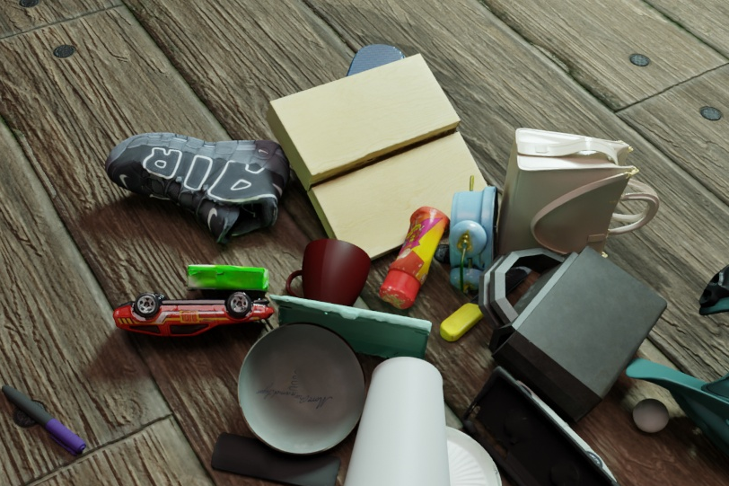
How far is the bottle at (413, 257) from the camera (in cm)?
107.4
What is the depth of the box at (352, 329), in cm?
97.5
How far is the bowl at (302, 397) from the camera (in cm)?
94.3
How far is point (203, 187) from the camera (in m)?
1.070
